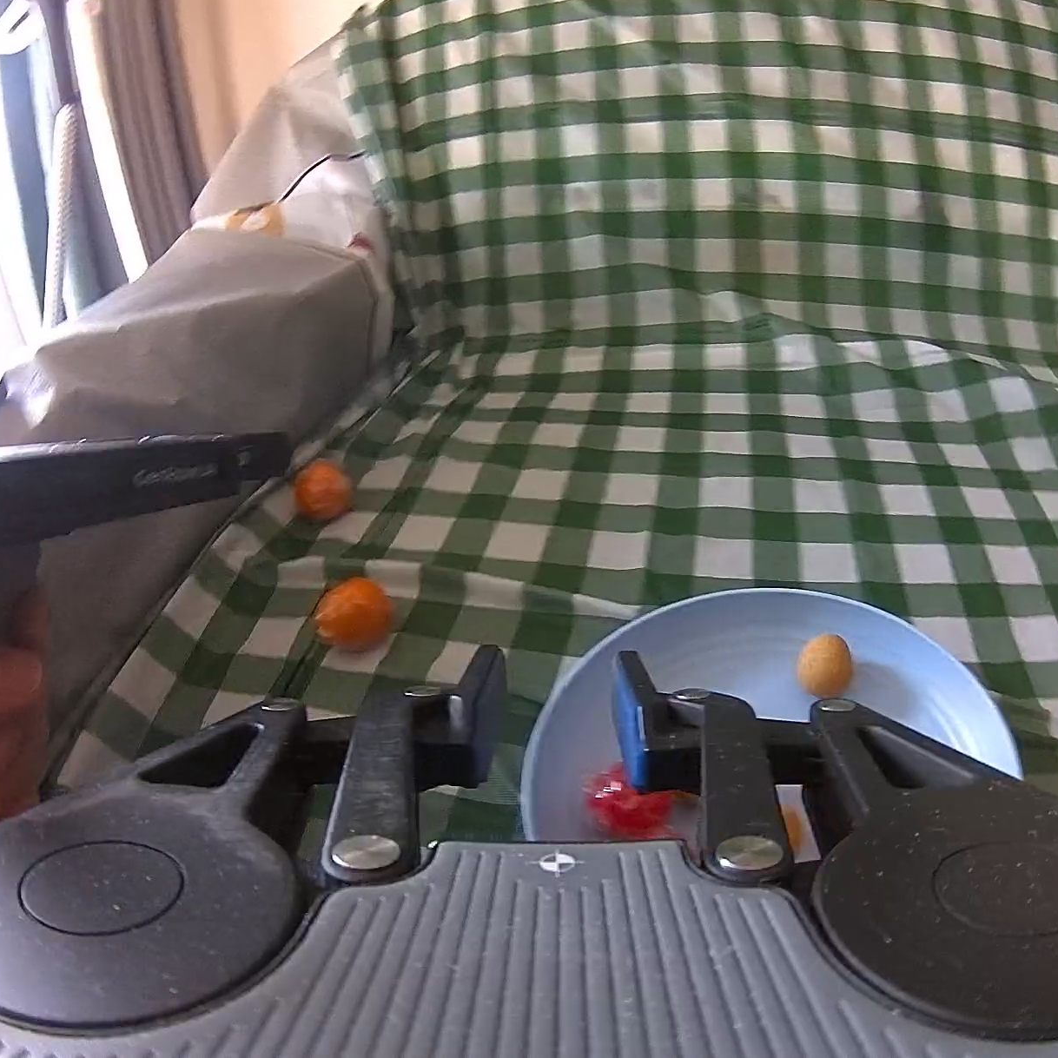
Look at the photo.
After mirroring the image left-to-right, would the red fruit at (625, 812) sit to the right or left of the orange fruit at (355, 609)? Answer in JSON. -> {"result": "left"}
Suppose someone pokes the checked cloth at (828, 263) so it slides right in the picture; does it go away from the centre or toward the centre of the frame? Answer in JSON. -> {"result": "away from the centre"}
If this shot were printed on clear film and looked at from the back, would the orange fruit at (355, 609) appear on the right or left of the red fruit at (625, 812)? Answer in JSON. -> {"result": "right"}
